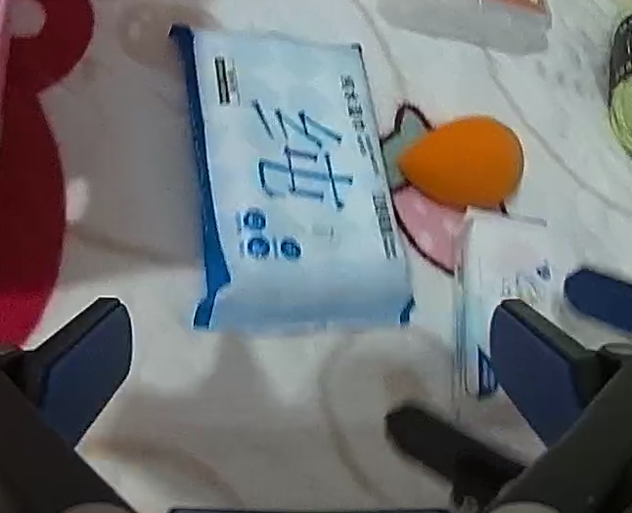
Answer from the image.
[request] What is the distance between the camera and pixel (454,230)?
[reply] The range from the camera to pixel (454,230) is 30.5cm.
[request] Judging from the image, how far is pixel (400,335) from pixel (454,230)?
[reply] The distance separating pixel (400,335) and pixel (454,230) is roughly 5.5cm.
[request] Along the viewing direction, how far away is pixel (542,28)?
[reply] The distance between the lens and pixel (542,28) is 34.4cm.
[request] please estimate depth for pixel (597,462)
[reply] The distance from the camera to pixel (597,462) is 7.2cm.
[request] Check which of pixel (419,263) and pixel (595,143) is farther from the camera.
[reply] Of pixel (419,263) and pixel (595,143), the one farther from the camera is pixel (595,143).
